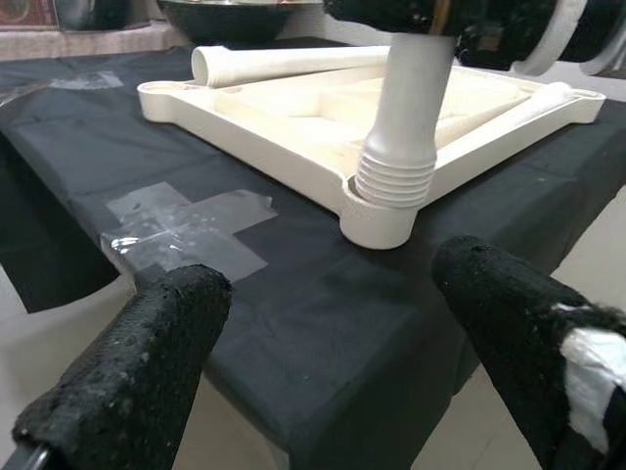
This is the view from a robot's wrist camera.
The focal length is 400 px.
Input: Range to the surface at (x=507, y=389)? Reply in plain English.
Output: From the look of it, the surface at (x=507, y=389) is 7.6 cm from the camera.
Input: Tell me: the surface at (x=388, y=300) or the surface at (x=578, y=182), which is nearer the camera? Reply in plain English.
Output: Of the surface at (x=388, y=300) and the surface at (x=578, y=182), the camera is closer to the surface at (x=388, y=300).
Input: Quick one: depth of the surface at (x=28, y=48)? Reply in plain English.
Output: Seen from the camera, the surface at (x=28, y=48) lies at a depth of 90.5 cm.
